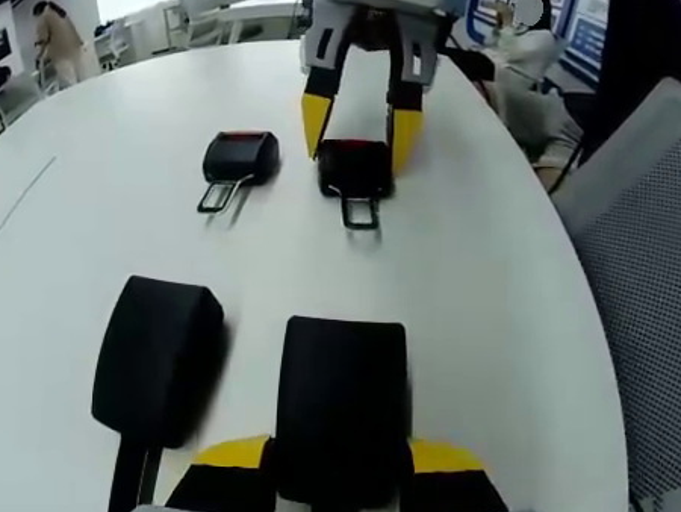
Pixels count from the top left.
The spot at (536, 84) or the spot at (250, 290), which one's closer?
the spot at (250, 290)

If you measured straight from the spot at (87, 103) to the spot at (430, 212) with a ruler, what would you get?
596 mm

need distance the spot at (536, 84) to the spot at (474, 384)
1674 mm

